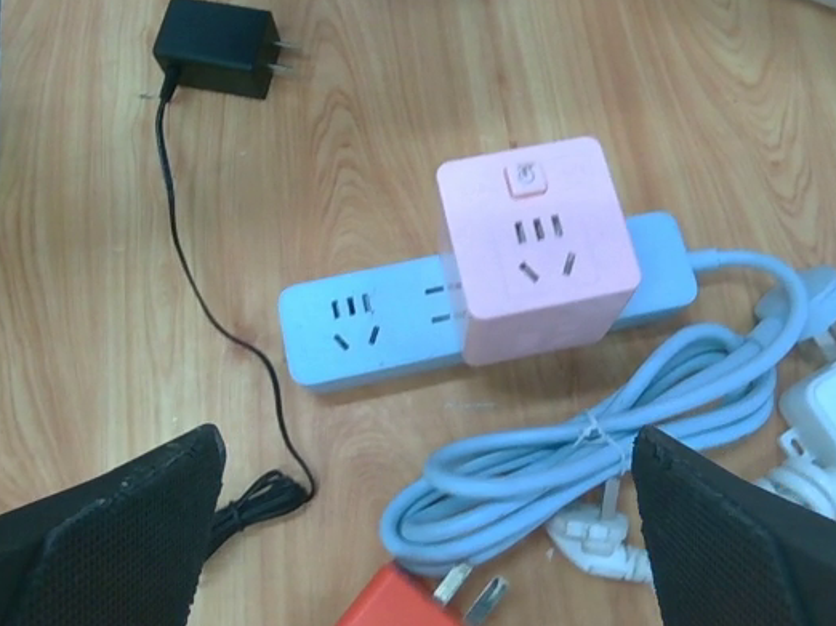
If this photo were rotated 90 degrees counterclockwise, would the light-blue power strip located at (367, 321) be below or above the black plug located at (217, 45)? above
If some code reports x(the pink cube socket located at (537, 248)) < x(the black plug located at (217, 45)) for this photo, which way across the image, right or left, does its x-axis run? left
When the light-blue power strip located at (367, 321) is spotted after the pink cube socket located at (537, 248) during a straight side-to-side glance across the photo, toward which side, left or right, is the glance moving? left
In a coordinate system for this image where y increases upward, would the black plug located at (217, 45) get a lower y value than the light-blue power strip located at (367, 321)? no
